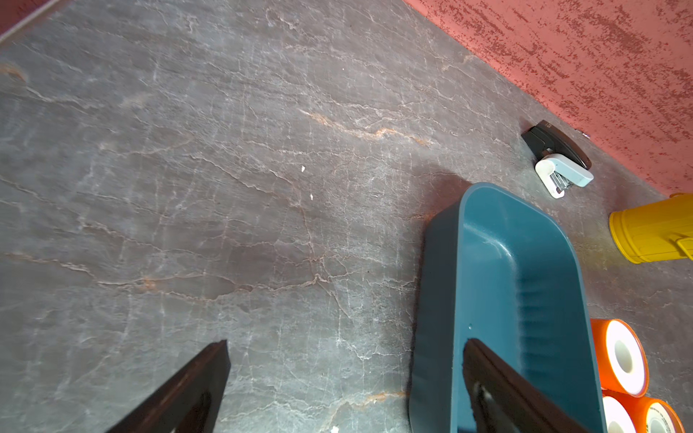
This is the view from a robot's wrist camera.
<question>For this image, determine the depth of the orange-sided roll seen at (x=622, y=361). Give it in cm. Answer in a sentence.</question>
<answer>That's 27.1 centimeters.</answer>
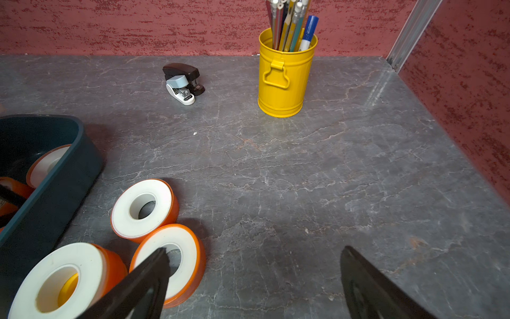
<question>For this image, determine the depth of the yellow pen cup seen at (x=284, y=70). Give it in cm. Answer in a sentence.</question>
<answer>That's 27.0 centimeters.</answer>
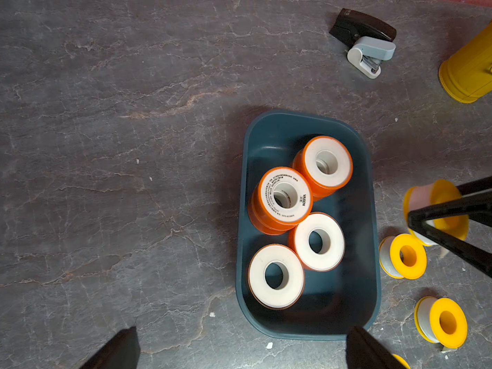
<question>For this image, determine the depth of the orange-sided roll seen at (x=323, y=162). Give it in cm. Answer in a sentence.</question>
<answer>That's 31.9 centimeters.</answer>
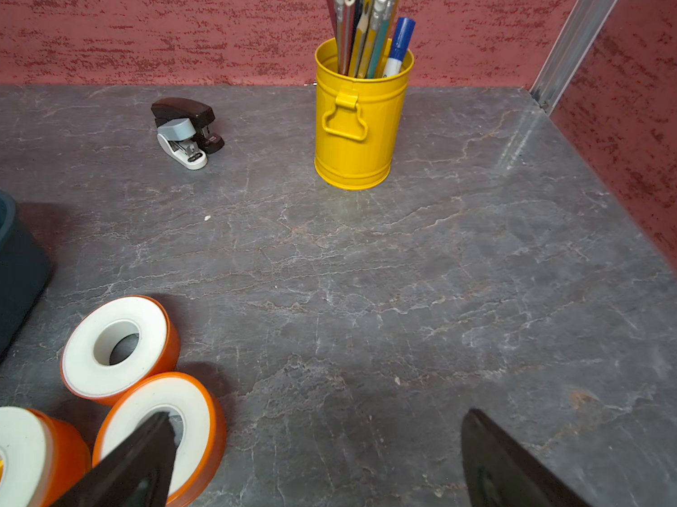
<question>For this image, determine the depth of the pen cup seen at (x=359, y=106). Give it in cm. Answer in a sentence.</question>
<answer>That's 26.8 centimeters.</answer>
